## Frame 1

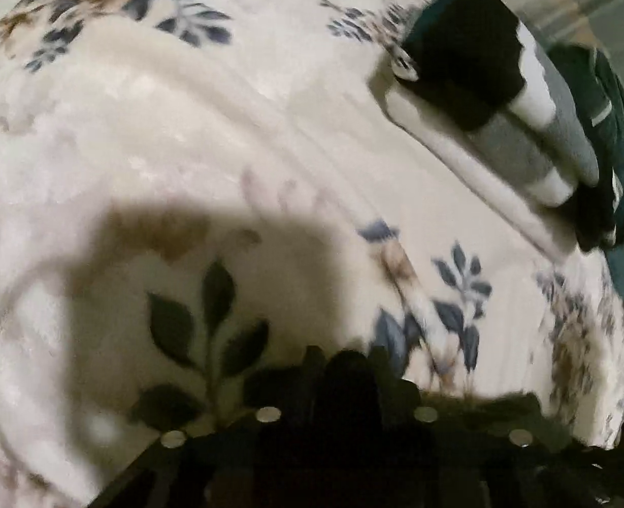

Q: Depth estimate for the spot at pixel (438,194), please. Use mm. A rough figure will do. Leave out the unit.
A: 220
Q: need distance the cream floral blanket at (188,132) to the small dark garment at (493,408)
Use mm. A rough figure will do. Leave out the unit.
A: 260
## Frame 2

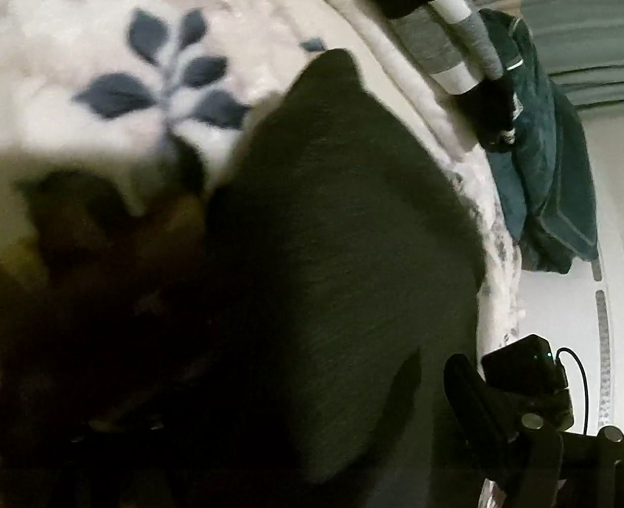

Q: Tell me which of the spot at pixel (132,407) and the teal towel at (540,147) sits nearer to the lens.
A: spot at pixel (132,407)
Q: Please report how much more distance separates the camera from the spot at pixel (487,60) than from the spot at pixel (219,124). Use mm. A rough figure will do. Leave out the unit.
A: 114
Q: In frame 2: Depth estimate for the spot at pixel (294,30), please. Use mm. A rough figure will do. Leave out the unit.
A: 162
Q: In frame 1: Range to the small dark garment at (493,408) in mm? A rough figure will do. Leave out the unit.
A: 180
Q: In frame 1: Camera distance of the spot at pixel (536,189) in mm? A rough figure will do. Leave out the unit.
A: 218
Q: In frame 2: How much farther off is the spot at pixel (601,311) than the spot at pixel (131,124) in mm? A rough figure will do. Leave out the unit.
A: 619
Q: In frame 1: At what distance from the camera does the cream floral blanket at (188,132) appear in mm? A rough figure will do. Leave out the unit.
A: 134
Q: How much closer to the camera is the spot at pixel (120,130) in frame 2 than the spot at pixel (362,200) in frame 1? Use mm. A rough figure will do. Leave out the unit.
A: 93
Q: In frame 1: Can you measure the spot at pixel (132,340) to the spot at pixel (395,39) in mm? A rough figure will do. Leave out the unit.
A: 347
